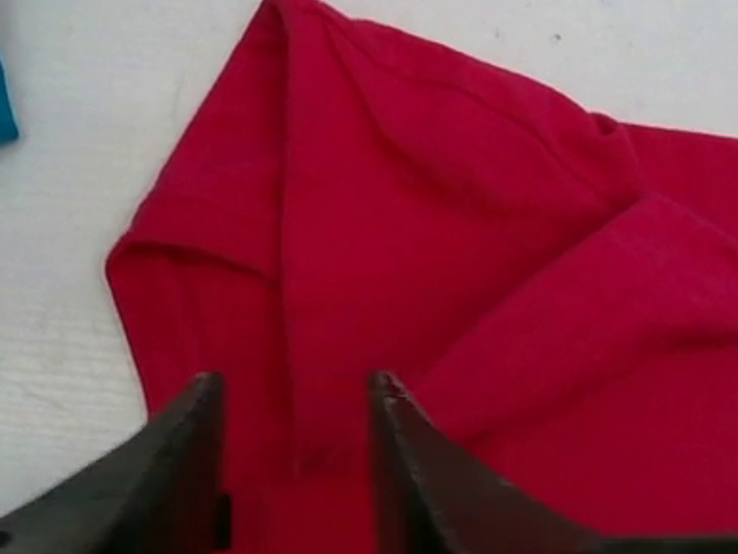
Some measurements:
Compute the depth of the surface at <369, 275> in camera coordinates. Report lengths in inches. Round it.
10 in
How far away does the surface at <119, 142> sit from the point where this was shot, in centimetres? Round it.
25 cm
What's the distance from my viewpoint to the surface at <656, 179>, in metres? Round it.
0.28 m
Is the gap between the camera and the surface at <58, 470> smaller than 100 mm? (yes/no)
no
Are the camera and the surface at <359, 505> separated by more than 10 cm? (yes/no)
yes
